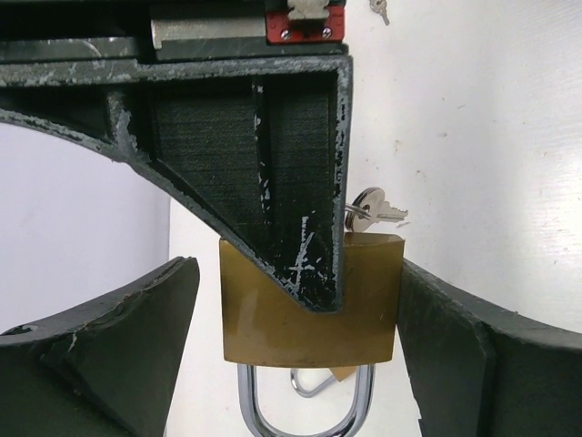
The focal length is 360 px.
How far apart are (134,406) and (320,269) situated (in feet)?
0.21

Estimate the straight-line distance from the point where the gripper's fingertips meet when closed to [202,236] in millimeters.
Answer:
485

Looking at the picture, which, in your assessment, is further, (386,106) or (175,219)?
(175,219)

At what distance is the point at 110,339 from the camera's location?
0.08 metres

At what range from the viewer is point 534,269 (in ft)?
0.97

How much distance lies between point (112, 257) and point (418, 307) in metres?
0.63

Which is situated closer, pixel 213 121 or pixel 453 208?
pixel 213 121

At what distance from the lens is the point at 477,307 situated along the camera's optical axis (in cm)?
9.1

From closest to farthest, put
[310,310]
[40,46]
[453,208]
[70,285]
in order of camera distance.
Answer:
[40,46], [310,310], [453,208], [70,285]

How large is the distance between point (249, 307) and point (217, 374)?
0.49m

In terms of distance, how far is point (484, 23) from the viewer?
33.3 cm

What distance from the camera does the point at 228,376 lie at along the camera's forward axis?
54.0cm

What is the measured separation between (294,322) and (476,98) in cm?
31.0

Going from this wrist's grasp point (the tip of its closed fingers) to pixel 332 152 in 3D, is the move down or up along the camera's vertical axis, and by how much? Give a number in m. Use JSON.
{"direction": "up", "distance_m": 0.037}

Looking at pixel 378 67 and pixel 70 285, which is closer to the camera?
pixel 378 67

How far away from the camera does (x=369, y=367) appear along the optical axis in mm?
138

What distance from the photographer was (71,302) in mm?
579

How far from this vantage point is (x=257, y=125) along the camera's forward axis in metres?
0.09

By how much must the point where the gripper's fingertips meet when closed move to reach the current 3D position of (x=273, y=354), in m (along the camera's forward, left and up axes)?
(-0.021, 0.007, -0.030)

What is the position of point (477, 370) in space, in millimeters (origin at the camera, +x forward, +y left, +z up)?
(77, -41, -32)

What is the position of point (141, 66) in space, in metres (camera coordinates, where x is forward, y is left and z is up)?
(0.083, 0.035, 0.037)

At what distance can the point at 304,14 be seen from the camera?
0.08 metres

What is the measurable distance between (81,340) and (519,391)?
0.272ft

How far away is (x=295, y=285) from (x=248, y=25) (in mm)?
74

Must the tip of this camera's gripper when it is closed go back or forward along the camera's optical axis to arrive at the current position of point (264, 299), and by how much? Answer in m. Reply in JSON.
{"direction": "back", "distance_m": 0.025}

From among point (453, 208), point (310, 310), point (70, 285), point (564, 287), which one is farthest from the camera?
point (70, 285)

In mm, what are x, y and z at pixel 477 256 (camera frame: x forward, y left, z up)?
(324, -171, -31)
